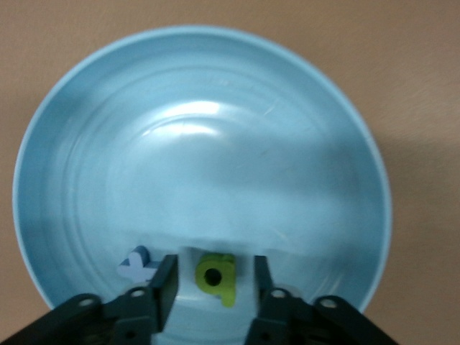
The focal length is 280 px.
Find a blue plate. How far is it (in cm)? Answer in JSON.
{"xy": [202, 144], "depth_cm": 15.8}
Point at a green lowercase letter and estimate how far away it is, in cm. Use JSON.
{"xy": [217, 277], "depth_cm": 17.1}
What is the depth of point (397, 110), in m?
0.151
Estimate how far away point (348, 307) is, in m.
0.106
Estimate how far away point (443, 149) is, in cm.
15.3
